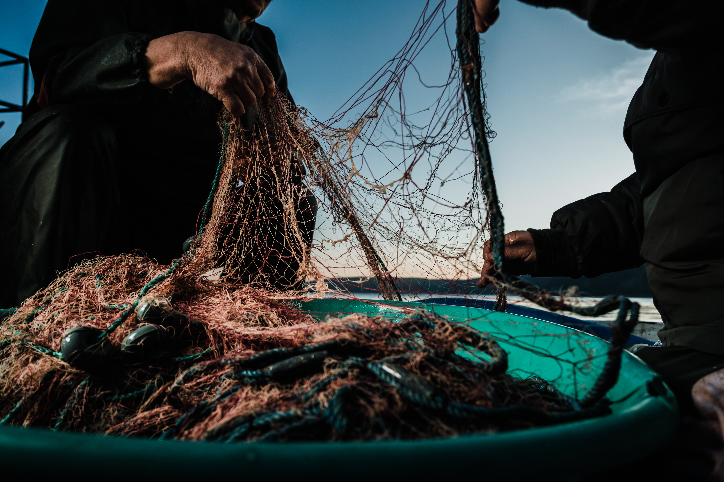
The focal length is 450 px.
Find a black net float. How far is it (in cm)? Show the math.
Pixel: (85, 347)
Opposite edges: (61, 341), (112, 356)
Size in pixels = √((112 − 61)² + (356 − 341)²) = 53 px
True size ≈ 8.0 cm
Depth = focal length × true size / size in pixels = 450 × 8.0 / 53 = 67.9 cm
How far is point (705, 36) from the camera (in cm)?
71.0
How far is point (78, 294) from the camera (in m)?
0.854
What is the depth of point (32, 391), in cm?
67.4
